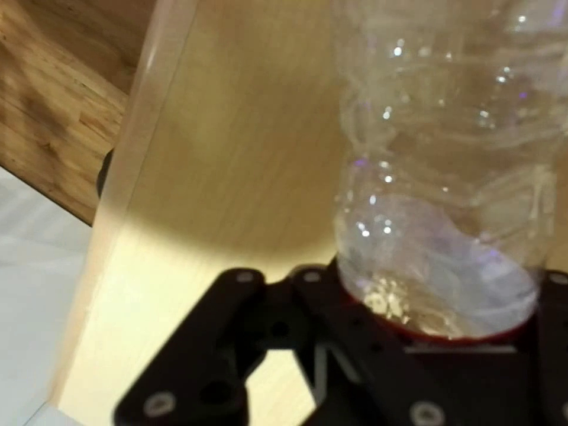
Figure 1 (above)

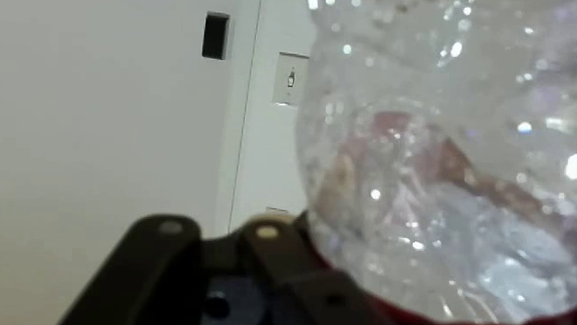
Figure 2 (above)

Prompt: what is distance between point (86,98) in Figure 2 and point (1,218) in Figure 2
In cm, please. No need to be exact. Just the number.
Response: 43

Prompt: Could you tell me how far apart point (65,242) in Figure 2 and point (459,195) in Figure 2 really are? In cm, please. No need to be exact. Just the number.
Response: 175

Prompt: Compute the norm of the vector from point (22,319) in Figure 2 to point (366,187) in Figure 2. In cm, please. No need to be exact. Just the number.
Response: 191

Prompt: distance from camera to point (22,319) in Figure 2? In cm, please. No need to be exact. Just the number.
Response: 182

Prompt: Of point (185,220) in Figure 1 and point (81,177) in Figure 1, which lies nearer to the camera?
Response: point (185,220) in Figure 1

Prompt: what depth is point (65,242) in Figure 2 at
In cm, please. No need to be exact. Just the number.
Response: 174

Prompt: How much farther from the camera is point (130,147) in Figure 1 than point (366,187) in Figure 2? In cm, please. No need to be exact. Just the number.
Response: 12

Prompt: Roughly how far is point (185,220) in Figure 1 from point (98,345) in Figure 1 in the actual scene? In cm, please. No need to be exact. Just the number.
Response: 21

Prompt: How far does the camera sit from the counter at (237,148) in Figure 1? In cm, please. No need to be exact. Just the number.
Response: 23

